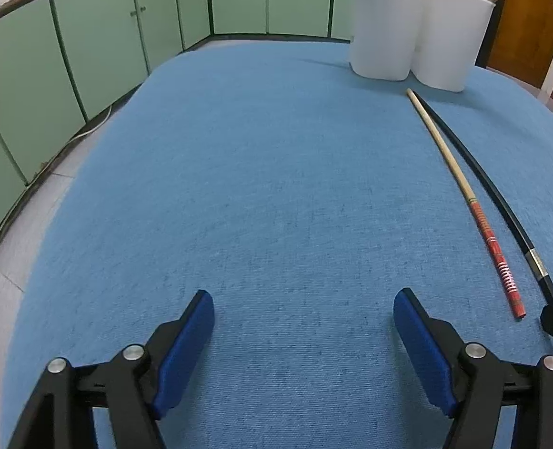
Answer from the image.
Could you work out the distance between the surface at (x=306, y=49) and the surface at (x=429, y=337)? (in inches)

approx. 14.2 inches

Which is farther out, the surface at (x=114, y=183) or the surface at (x=97, y=282)?

the surface at (x=114, y=183)

Under 4.4 inches from the camera, the surface at (x=223, y=239)? Yes or no?

no

How much farther from the viewer is the surface at (x=306, y=49) than the surface at (x=429, y=337)? (in inches)

approx. 9.8 inches

From the camera, how far is the surface at (x=422, y=240)? (in inches)

approx. 5.6 inches

